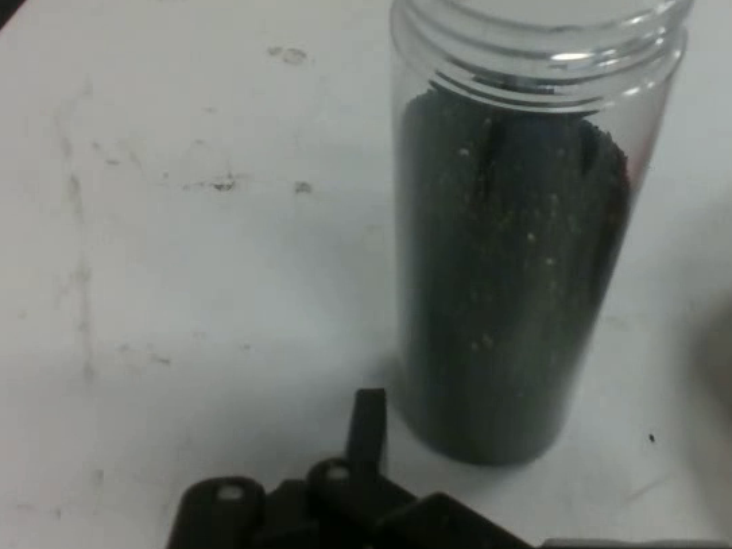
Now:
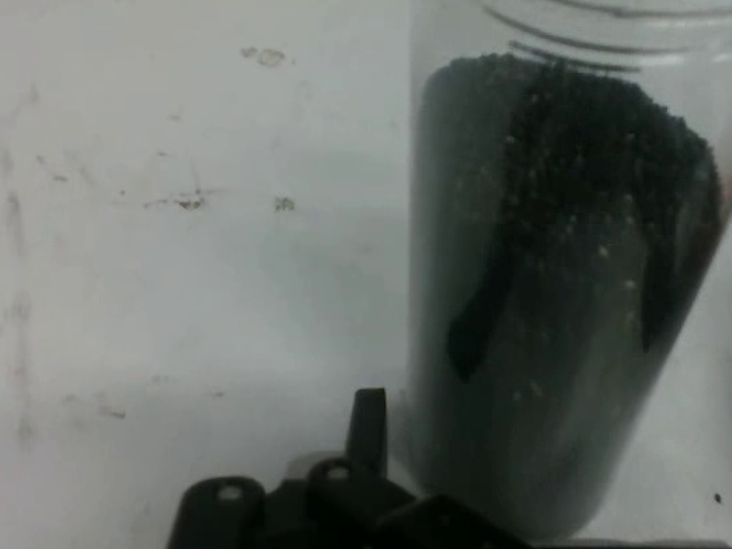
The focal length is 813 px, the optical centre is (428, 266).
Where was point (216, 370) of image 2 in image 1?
[243, 327]
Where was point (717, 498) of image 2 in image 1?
[651, 438]
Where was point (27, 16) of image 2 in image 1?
[80, 16]
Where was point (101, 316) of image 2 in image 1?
[149, 281]
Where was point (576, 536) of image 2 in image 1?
[533, 466]
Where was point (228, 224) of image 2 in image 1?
[254, 205]
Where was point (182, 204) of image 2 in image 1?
[216, 186]
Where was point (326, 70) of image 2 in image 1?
[342, 68]
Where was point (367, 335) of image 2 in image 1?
[369, 301]
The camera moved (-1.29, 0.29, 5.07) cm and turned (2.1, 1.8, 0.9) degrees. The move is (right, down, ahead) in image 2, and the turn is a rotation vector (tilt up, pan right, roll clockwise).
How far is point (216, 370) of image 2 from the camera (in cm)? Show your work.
In image 1: (243, 327)
Lens distortion: small
Corrected for the turn = (243, 327) rotated by (-2.1, -1.8, -0.9) degrees = (216, 361)
Shift in y = 361 - 370 = -9 px, too small to triangulate
Estimated depth: about 26.3 cm
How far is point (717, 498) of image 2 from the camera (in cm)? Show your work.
In image 1: (651, 438)
Lens distortion: small
Corrected for the turn = (651, 438) rotated by (-2.1, -1.8, -0.9) degrees = (628, 465)
Shift in x = 628 - 717 = -89 px
Pixels from centre = 628 - 428 = 200 px
Depth = (focal length * move right - pixels from centre * move ahead) / shift = (813 * (-1.29) - 200 * 5.07) / (-89) = (-1048.77 - 1014) / (-89) = -2062.77 / (-89) = 23.2 cm
